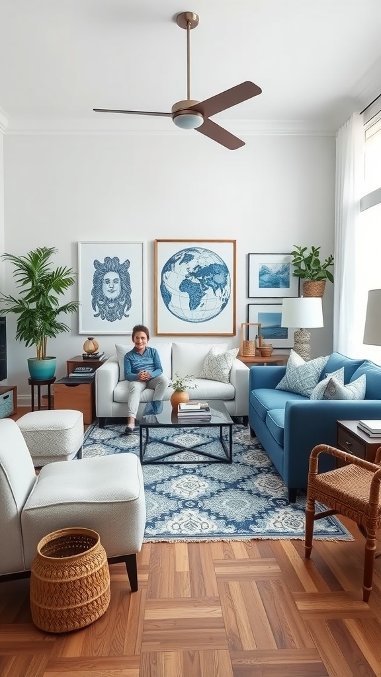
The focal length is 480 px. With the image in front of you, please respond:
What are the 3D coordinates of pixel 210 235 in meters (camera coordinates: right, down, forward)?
(0.23, -1.21, 5.60)

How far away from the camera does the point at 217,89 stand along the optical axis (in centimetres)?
464

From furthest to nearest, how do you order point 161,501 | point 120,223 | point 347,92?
point 120,223 → point 347,92 → point 161,501

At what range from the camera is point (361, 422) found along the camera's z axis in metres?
2.63

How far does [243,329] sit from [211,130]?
8.64 ft

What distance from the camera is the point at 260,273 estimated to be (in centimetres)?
562

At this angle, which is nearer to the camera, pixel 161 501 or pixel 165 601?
pixel 165 601

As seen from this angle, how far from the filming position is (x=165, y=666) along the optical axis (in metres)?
1.65

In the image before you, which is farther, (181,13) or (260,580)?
(181,13)

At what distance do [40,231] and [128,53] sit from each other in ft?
7.67

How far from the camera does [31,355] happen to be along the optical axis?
569 centimetres

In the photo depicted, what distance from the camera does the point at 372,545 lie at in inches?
78.8

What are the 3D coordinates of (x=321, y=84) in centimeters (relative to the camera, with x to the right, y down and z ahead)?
(124, -242, 453)

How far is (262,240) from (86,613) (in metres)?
4.56

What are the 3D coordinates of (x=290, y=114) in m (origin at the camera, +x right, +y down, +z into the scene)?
(1.10, -2.48, 5.25)

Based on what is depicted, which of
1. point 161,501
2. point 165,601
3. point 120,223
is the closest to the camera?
point 165,601

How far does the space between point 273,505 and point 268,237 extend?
351 centimetres

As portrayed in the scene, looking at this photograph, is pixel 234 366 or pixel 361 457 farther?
pixel 234 366

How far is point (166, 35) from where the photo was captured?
3.66 m

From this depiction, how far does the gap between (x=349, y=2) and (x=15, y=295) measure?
4351mm

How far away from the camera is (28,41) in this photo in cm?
378

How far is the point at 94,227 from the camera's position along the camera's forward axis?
5.59m

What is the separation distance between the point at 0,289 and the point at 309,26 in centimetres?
412
